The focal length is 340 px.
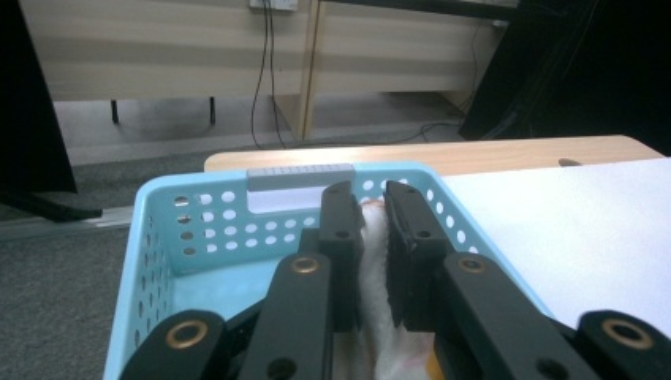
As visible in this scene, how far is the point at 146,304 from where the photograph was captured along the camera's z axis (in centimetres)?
17.6

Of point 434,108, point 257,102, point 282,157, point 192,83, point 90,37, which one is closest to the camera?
point 282,157

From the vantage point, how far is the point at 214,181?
22.5 centimetres

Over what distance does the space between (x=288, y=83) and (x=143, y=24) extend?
0.550 metres

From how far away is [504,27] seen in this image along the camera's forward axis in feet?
5.250

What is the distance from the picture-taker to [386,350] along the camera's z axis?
0.071m

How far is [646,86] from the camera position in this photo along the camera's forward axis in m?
1.087

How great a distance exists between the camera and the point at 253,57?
1290 millimetres

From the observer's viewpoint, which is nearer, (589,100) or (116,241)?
(116,241)

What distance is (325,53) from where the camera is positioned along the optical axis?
1423 millimetres

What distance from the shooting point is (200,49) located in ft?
3.942

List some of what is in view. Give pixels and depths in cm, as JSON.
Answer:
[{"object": "basket", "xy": [197, 230], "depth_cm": 24.2}]

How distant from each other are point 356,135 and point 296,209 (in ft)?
5.042

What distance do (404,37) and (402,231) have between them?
161.7cm

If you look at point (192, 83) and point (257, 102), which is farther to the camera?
point (257, 102)

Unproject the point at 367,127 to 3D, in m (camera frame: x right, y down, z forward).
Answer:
(0.171, -0.337, 1.851)

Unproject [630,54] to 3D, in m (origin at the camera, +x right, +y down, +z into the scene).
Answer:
(0.970, -0.447, 1.123)

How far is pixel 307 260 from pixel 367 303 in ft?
0.063
